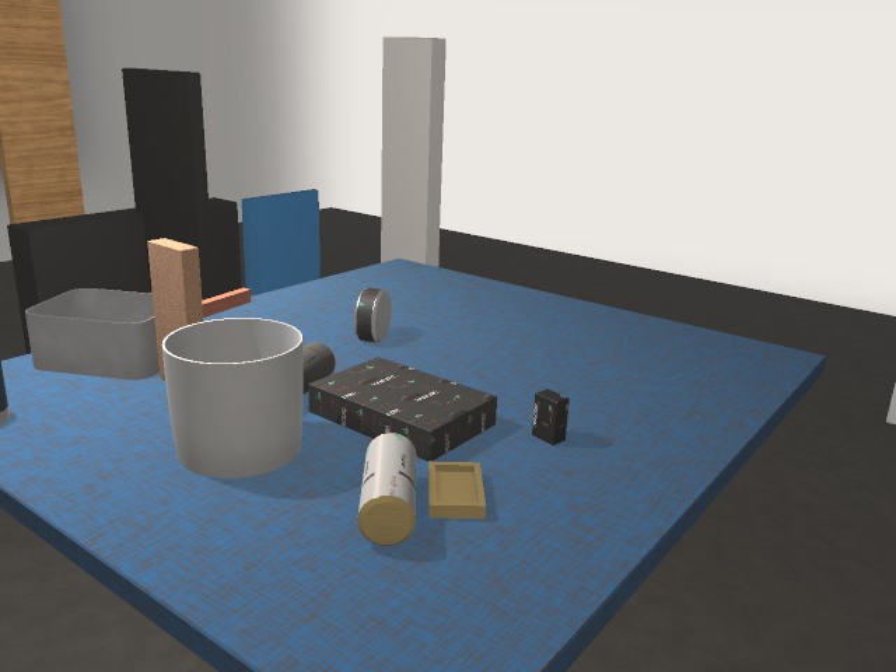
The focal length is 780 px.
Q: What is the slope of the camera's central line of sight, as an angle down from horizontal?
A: About 19°.
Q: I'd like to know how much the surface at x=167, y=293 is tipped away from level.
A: About 90°.
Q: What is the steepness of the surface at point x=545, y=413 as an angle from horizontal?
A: About 90°.
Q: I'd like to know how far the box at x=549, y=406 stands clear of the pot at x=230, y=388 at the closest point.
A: About 27.2 cm.
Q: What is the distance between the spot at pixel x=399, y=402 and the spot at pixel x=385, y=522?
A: About 23.8 cm.
